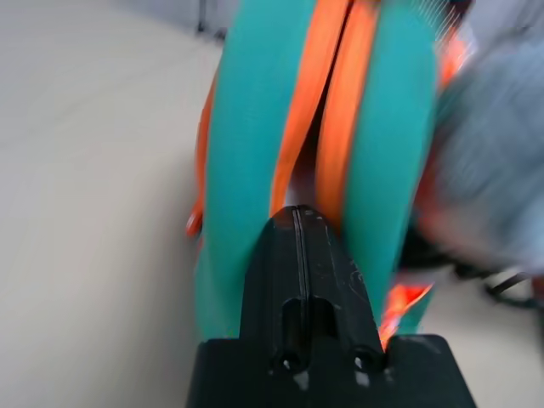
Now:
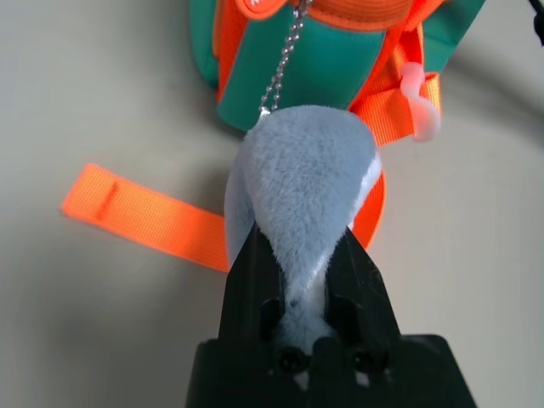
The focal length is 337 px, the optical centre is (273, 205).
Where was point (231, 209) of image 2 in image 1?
moved
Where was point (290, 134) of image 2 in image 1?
out of view
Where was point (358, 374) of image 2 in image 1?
on the gripper
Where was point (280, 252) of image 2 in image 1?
moved
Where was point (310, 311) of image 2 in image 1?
moved
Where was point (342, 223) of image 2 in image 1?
moved
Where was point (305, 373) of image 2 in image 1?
on the gripper
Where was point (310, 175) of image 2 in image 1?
out of view
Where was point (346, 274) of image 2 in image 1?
on the gripper
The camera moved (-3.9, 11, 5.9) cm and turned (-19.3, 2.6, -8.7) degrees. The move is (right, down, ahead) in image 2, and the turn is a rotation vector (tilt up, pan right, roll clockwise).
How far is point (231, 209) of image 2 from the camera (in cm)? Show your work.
In image 1: it moved, so can't triangulate
Depth ≈ 12.6 cm
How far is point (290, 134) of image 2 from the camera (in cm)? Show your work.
In image 1: out of view, so can't triangulate
Depth ≈ 11.5 cm
